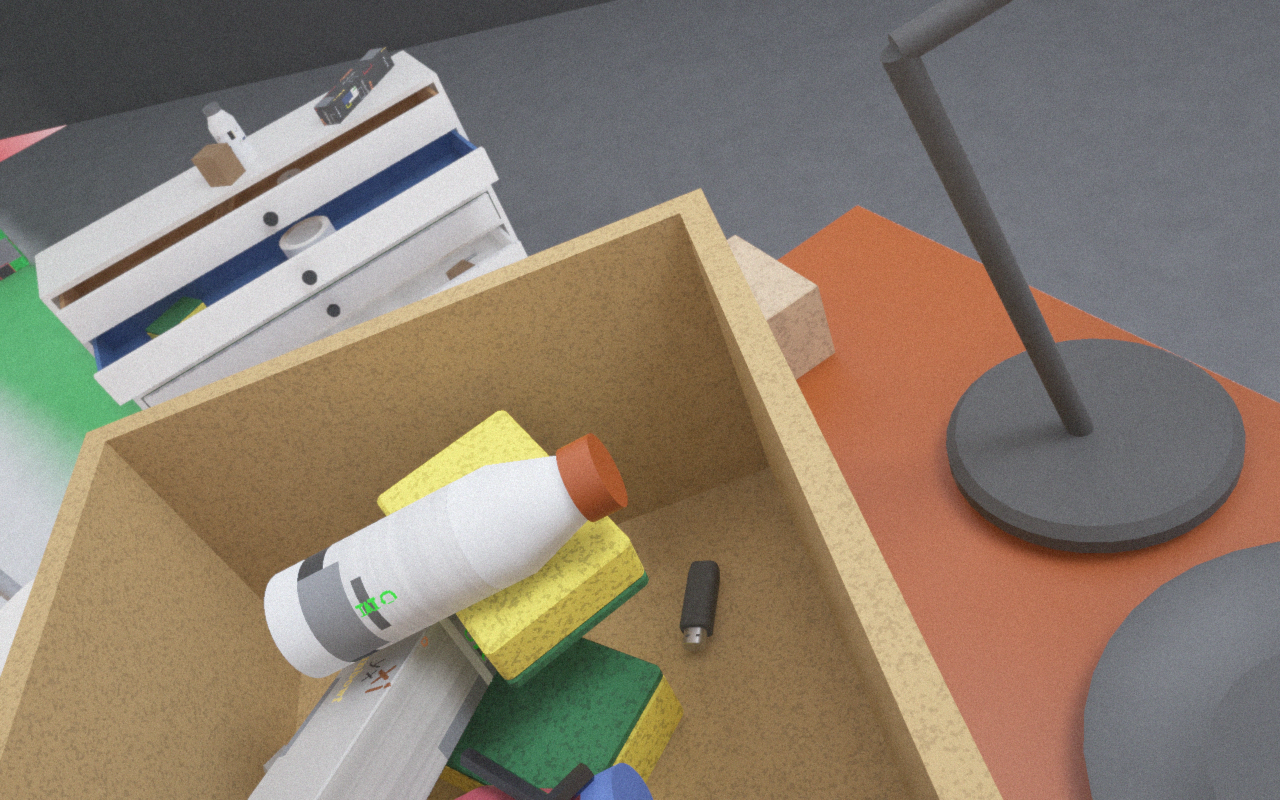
closer to camera (the bottle at (438, 556) vs the plug at (699, 604)): The bottle
farther one between the spot at (890, 434) and the spot at (1184, 583): The spot at (890, 434)
the spot at (304, 791) z-depth: 34cm
the spot at (1110, 423) camera depth: 47cm
the spot at (898, 318) depth value: 60cm
the bottle at (438, 556) ↔ the plug at (699, 604) distance: 16cm
depth at the spot at (460, 270): 212cm
